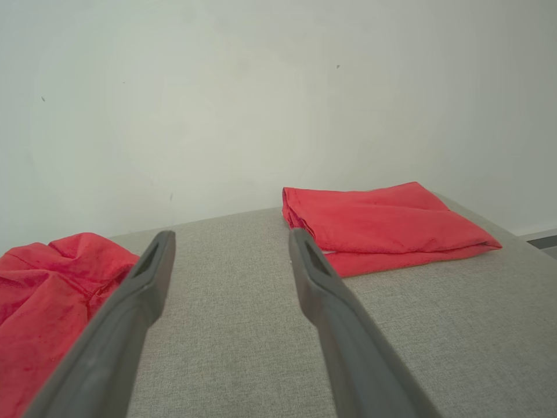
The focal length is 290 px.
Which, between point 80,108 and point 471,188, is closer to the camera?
point 80,108

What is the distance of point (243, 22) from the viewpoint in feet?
1.74

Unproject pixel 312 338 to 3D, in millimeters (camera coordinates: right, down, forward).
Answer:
(30, 111, 241)

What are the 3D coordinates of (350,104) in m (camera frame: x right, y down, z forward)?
(0.146, -0.212, 0.617)

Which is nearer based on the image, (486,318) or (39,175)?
(486,318)

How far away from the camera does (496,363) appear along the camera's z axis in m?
0.21

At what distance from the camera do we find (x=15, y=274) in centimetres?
19.7

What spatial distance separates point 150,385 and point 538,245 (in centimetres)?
98.6

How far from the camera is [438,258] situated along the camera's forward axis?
12.51 inches

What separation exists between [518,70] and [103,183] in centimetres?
90.9

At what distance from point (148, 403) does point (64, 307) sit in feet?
0.33

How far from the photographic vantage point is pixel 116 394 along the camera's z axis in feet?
0.18

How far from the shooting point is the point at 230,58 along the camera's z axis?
0.55 metres

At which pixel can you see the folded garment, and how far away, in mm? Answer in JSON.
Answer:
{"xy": [381, 227], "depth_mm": 343}

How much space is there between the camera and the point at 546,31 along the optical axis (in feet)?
2.04

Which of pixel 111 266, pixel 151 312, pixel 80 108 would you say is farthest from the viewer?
pixel 80 108

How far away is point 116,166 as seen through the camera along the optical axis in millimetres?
578

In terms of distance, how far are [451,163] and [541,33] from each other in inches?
11.53
